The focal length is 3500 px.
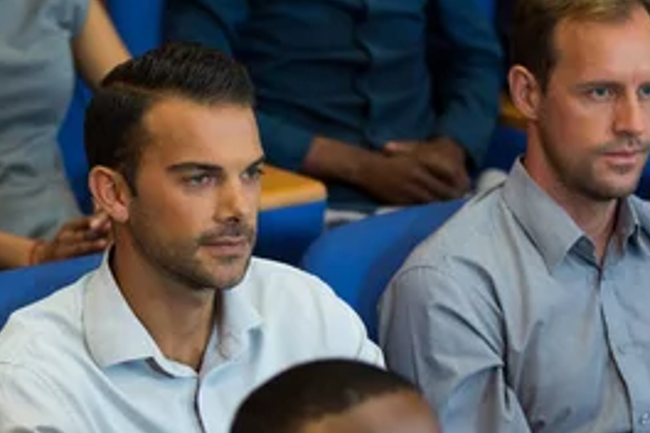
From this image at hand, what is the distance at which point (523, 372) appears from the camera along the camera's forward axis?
393cm

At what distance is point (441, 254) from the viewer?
12.7ft

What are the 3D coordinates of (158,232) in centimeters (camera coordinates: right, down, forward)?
(-17, 2, 361)

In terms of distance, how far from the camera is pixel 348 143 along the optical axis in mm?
5501

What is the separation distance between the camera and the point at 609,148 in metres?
3.99

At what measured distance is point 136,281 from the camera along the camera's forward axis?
363 centimetres

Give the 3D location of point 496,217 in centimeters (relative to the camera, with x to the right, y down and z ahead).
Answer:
(20, 0, 400)

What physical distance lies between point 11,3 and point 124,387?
5.53 feet

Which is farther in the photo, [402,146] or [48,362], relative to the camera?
[402,146]

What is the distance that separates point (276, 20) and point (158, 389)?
203cm

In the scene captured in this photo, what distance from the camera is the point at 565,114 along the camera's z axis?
4029 millimetres

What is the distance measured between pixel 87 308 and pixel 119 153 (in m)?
0.21

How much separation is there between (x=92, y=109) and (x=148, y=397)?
39 cm

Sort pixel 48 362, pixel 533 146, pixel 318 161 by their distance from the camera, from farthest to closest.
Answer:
pixel 318 161 > pixel 533 146 > pixel 48 362

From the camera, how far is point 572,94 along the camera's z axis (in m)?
4.04

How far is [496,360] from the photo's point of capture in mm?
3850

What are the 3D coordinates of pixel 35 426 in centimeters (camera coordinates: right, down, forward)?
(-28, 21, 342)

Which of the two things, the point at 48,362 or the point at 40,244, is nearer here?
the point at 48,362

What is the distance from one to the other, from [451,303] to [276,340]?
252 millimetres

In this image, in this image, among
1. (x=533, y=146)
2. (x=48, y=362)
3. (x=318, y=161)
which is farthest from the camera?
(x=318, y=161)

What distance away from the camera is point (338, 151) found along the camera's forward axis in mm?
5376

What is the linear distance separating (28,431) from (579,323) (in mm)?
796

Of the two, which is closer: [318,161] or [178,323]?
[178,323]
